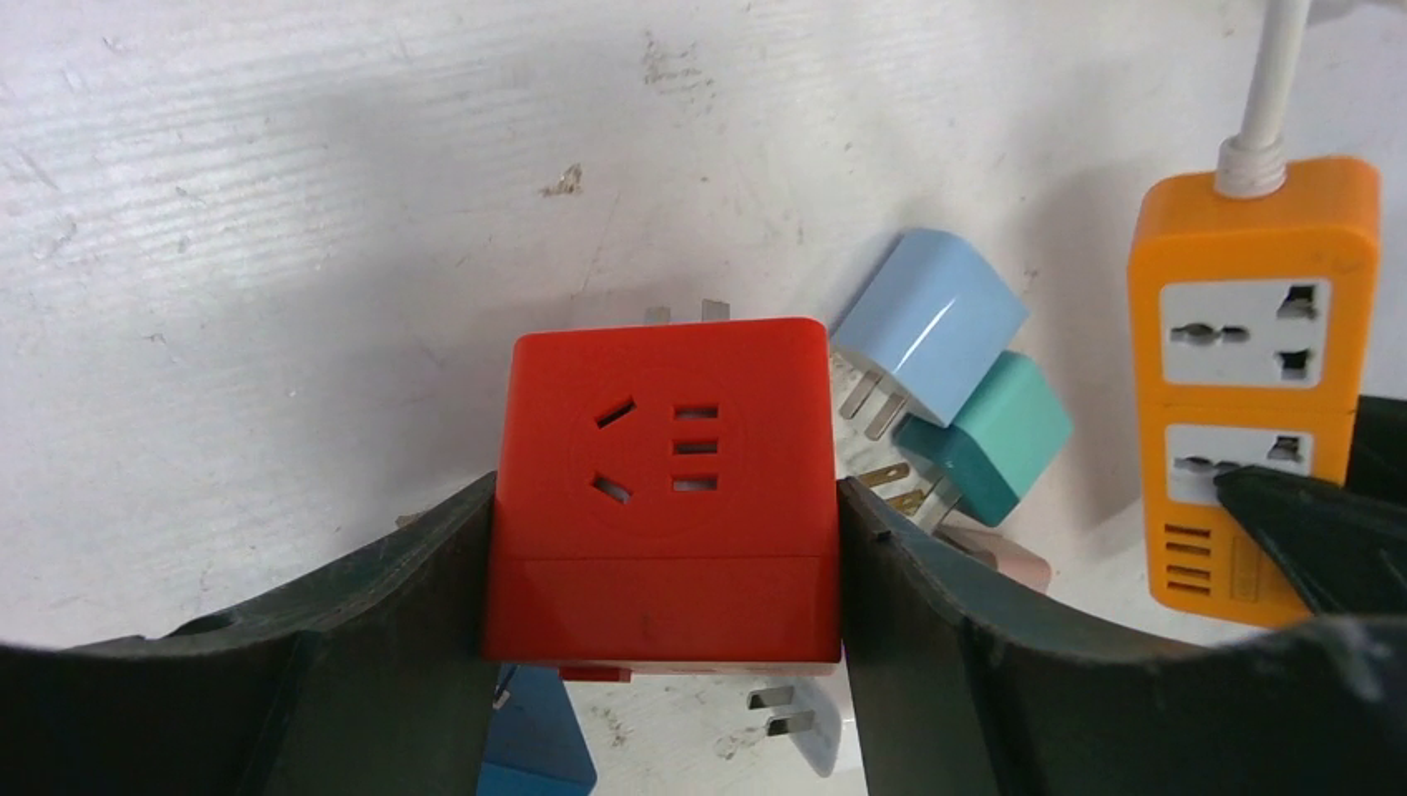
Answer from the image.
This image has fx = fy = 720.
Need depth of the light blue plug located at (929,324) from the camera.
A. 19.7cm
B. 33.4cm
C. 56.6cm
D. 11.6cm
A
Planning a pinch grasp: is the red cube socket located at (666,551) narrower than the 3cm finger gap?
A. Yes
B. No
B
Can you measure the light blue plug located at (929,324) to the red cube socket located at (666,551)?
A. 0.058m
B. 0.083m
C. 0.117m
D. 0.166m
C
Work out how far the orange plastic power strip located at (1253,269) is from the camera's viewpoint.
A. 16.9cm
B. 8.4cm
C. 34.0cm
A
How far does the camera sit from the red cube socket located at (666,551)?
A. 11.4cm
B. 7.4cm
A
